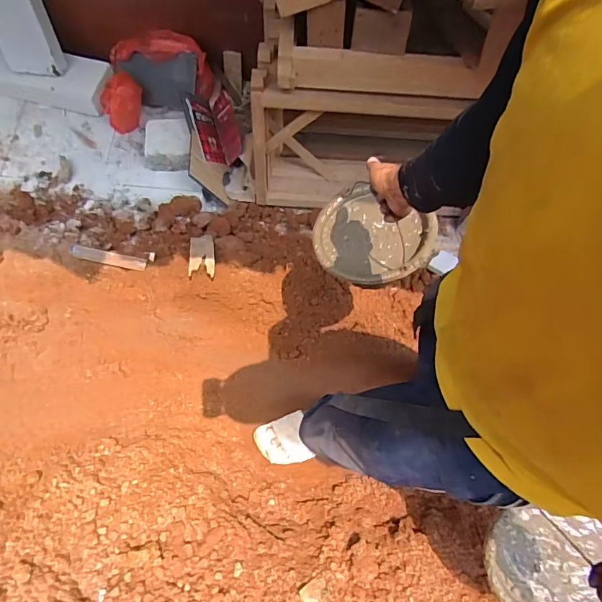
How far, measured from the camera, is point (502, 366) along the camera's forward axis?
1.026 ft

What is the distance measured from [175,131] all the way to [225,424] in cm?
119.9

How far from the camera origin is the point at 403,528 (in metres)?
1.042

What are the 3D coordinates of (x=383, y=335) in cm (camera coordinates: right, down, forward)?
(28.0, 11.8, 148.4)

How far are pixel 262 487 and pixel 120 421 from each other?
41.7cm

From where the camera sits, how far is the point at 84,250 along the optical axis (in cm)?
147.6

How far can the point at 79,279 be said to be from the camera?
1.432m

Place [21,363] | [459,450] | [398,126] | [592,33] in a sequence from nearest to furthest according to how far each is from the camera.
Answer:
[592,33]
[459,450]
[21,363]
[398,126]

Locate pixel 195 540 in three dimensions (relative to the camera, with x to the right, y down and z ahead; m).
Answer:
(-0.226, 0.512, 0.936)

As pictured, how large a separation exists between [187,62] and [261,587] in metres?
1.930

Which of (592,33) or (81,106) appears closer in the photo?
(592,33)

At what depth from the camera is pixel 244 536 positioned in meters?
0.972

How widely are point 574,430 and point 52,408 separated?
1240 millimetres

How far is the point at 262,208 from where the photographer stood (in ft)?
6.178

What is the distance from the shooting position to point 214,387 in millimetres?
1277

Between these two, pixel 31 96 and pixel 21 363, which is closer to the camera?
pixel 21 363

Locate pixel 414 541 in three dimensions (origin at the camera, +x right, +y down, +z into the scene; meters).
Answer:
(0.261, 0.554, 1.006)

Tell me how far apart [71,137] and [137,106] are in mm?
317

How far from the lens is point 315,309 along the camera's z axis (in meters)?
1.458

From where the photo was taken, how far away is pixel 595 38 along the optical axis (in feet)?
0.671

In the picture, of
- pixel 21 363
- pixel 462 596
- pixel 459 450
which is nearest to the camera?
pixel 459 450

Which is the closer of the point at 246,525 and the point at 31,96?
the point at 246,525

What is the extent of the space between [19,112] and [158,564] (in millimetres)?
1917
